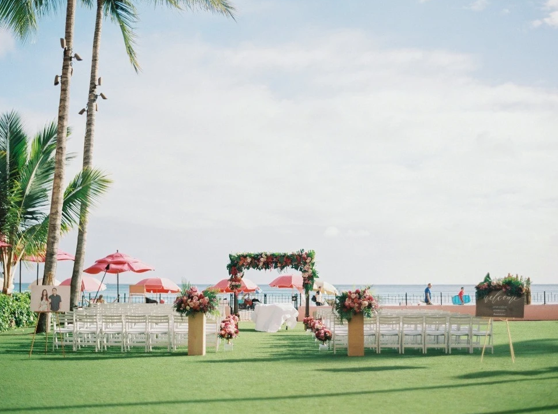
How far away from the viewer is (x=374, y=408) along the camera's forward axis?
24.5 ft

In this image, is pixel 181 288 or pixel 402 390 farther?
pixel 181 288

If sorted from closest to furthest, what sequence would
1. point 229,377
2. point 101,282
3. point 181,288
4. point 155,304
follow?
point 229,377, point 181,288, point 155,304, point 101,282

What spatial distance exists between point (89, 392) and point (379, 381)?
4339 millimetres

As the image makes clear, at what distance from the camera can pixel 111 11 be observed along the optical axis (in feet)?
70.5

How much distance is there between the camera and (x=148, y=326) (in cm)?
1411

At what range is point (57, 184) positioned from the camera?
1801 cm

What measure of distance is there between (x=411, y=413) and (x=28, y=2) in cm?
1739

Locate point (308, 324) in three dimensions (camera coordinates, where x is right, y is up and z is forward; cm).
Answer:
(90, -365, 1861)

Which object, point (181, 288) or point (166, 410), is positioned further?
point (181, 288)

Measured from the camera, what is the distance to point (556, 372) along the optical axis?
10.3m

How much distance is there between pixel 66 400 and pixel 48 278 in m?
9.01

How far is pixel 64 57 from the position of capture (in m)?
18.5

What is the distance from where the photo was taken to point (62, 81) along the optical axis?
18460mm

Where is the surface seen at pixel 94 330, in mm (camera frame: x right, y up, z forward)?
(-4409, -2960, 14393)

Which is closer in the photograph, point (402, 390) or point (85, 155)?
point (402, 390)

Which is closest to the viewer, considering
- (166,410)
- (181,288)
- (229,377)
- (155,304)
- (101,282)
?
(166,410)

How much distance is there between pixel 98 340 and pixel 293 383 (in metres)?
6.58

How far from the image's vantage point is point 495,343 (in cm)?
1541

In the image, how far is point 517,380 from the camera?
945cm

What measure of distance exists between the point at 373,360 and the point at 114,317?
19.5ft

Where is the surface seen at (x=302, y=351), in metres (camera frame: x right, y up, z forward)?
(0.57, -3.43, 14.29)

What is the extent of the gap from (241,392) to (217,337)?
5.69m
